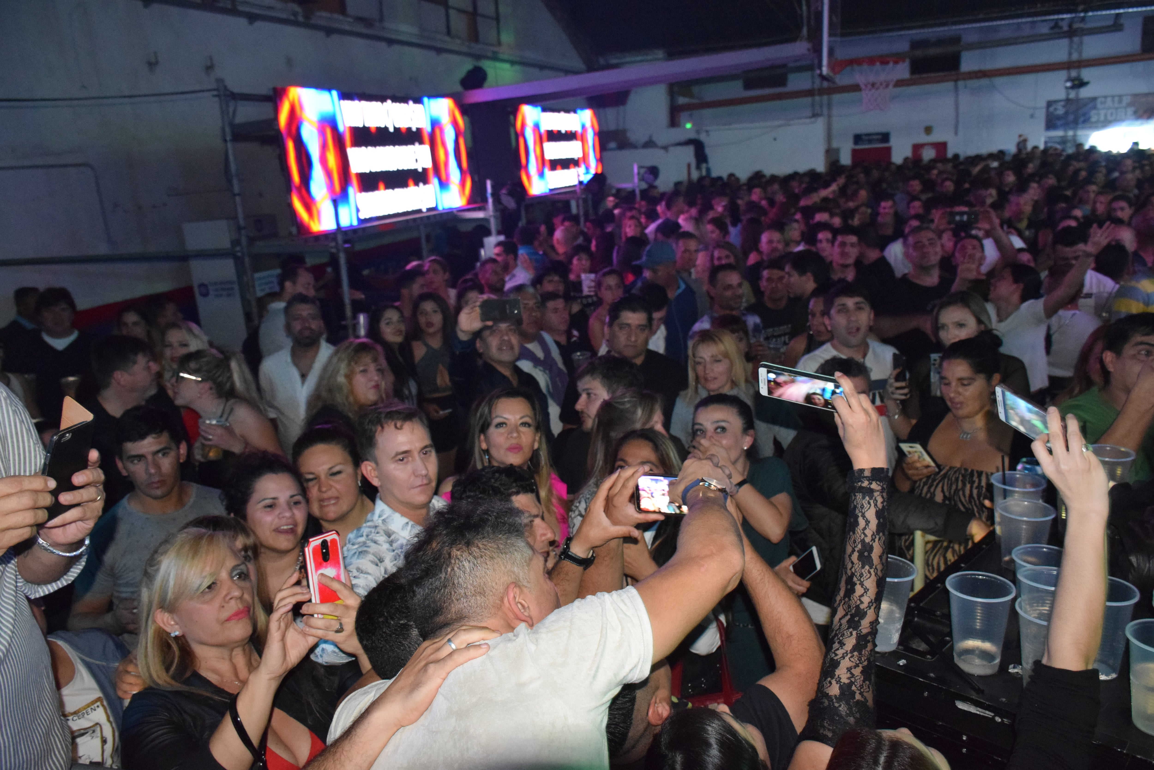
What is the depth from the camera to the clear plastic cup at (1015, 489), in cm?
206.8
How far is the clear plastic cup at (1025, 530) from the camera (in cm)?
189.5
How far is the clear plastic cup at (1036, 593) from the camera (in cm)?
160.8
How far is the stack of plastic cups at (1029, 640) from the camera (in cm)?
152.2
